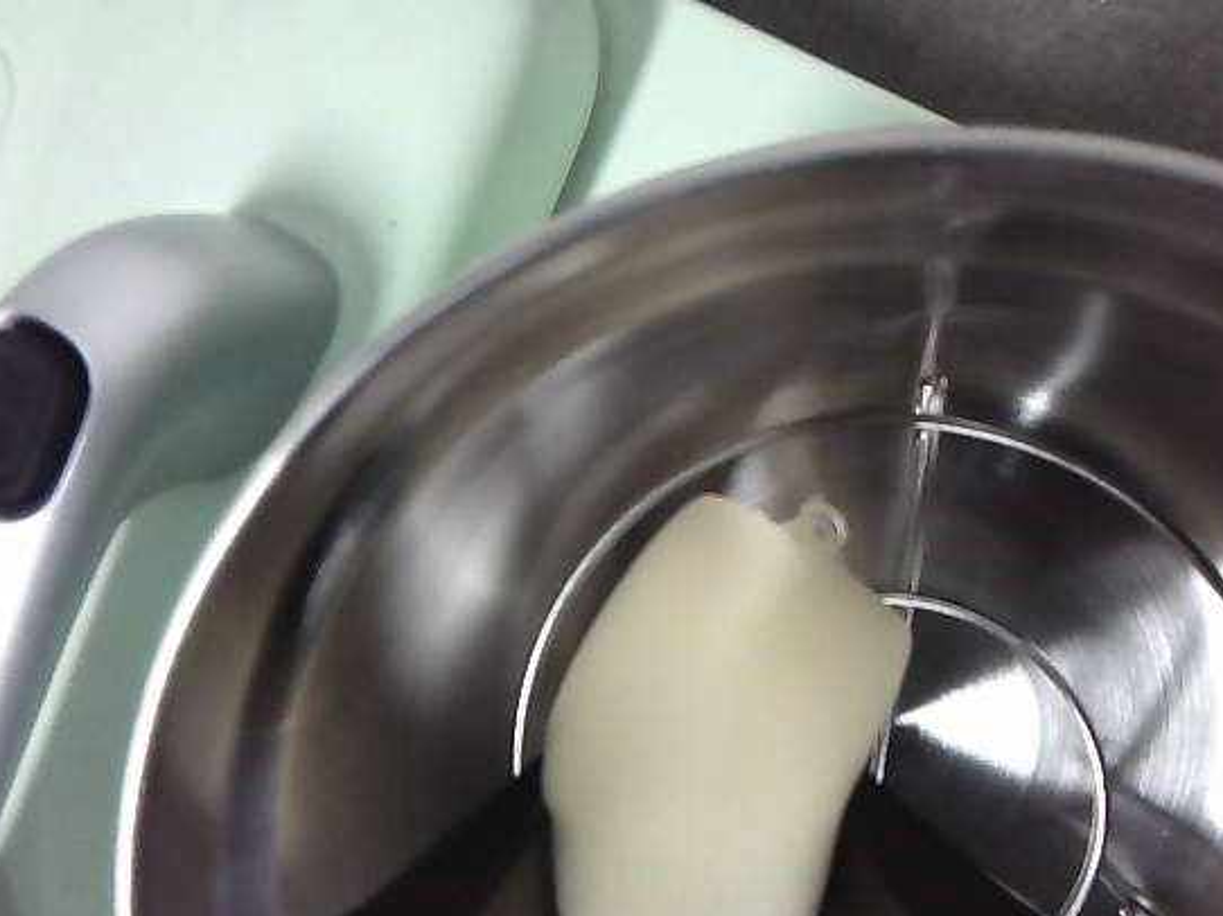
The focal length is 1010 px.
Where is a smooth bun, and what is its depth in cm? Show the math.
Pixel: (714, 779)
Endpoints: (548, 716), (838, 824)
Apparent size = sqrt((838 - 548)**2 + (824 - 716)**2) = 309 px
Actual size ~ 3.2 cm
Distance = focal length * actual size / apparent size = 1010 * 3.2 / 309 = 10.5 cm
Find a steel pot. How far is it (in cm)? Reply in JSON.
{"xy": [400, 587], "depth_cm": 12.5}
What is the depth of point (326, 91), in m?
0.138
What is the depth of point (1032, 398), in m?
0.137
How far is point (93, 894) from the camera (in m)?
0.159
